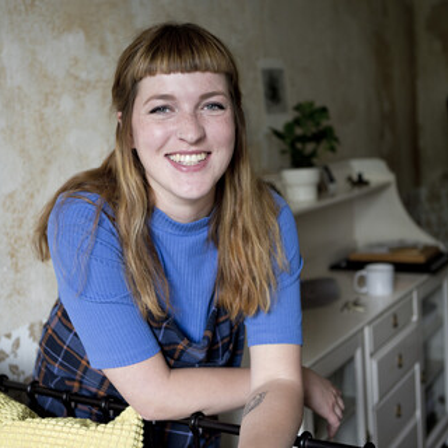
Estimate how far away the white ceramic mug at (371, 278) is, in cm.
243.6
